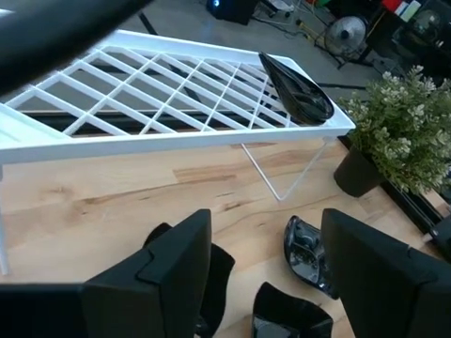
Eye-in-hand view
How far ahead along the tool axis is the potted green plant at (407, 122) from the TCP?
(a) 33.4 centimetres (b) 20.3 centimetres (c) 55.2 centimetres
a
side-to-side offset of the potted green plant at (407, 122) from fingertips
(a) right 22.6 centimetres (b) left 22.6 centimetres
a
